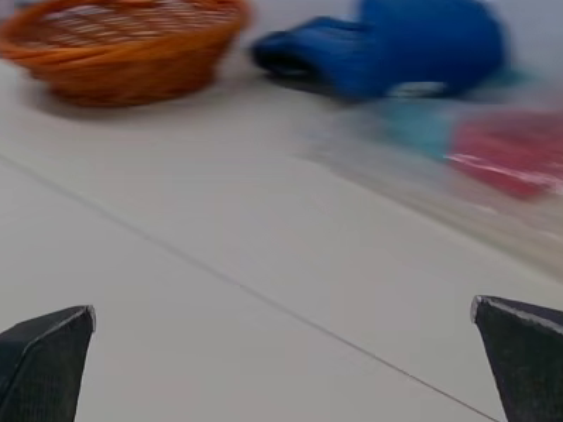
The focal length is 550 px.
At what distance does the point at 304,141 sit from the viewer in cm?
44.7

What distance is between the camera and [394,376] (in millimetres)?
250

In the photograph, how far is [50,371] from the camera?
76mm

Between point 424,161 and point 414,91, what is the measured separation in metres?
0.09

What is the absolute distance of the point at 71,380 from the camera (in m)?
0.09

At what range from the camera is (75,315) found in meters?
0.09

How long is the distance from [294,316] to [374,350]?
4.5cm

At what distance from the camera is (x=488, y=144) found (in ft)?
1.29

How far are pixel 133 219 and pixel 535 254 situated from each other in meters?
0.25

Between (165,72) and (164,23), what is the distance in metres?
0.16

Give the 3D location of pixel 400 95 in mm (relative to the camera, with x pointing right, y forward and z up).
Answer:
(96, 466, 93)

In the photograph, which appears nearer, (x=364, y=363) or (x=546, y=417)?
(x=546, y=417)

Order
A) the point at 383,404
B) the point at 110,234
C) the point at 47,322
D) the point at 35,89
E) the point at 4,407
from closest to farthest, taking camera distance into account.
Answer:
1. the point at 4,407
2. the point at 47,322
3. the point at 383,404
4. the point at 110,234
5. the point at 35,89

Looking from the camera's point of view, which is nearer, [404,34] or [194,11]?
[404,34]

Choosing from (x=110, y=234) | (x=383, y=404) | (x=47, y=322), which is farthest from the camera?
(x=110, y=234)

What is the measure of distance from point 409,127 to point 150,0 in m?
0.41

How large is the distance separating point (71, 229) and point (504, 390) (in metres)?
0.32

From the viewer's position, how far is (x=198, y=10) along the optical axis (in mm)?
656

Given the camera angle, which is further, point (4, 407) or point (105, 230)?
point (105, 230)

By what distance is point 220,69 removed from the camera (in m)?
0.63

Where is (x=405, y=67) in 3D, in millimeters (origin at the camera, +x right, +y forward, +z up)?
(94, 442, 109)

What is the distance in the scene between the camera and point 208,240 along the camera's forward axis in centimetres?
34.5

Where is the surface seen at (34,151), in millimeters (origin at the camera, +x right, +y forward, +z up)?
(-207, 455, 50)
